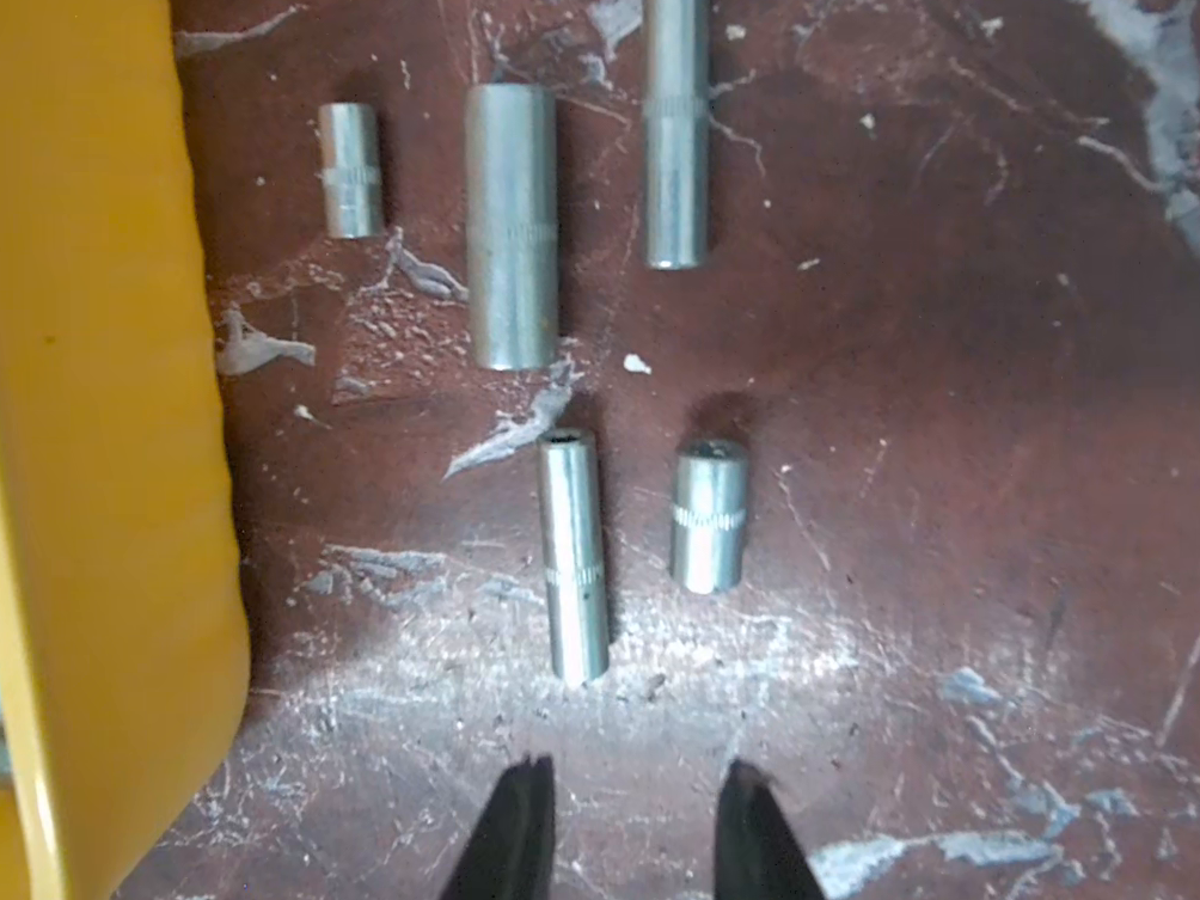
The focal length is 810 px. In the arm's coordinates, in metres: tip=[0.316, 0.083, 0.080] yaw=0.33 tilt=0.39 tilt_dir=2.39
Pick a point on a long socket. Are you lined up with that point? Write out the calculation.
Long socket: at (513, 115)
Spot straight below the gripper: (690, 595)
Gap right in the picture: about -0.032 m
Gap up in the picture: about 0.083 m
Picture right, in the arm's axes = (cos(yaw), sin(yaw)) = (cos(0.33), sin(0.33)) = (0.946, 0.324)
Picture up, in the arm's axes = (-sin(yaw), cos(yaw)) = (-0.324, 0.946)
Move = gap right * picture right + gap up * picture up = -0.032 * (0.946, 0.324) + 0.083 * (-0.324, 0.946) = (-0.057, 0.068) m
New position = tip + move = (0.316, 0.083) + (-0.057, 0.068) = (0.259, 0.151) m
Distance to move = sqrt((-0.057)^2 + 0.068^2) = 0.089 m
Lined up (within 0.02 m)? 0.089 >= 0.02, so no
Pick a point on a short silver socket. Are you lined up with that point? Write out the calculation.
Short silver socket: at (711, 464)
Spot straight below the gripper: (690, 595)
Gap right in the picture: about 0.004 m
Gap up in the picture: about 0.025 m
Picture right, in the arm's axes = (cos(yaw), sin(yaw)) = (cos(0.33), sin(0.33)) = (0.946, 0.324)
Picture up, in the arm's axes = (-sin(yaw), cos(yaw)) = (-0.324, 0.946)
Move = gap right * picture right + gap up * picture up = 0.004 * (0.946, 0.324) + 0.025 * (-0.324, 0.946) = (-0.004, 0.025) m
New position = tip + move = (0.316, 0.083) + (-0.004, 0.025) = (0.312, 0.108) m
Distance to move = sqrt((-0.004)^2 + 0.025^2) = 0.025 m
Lined up (within 0.02 m)? 0.025 >= 0.02, so no
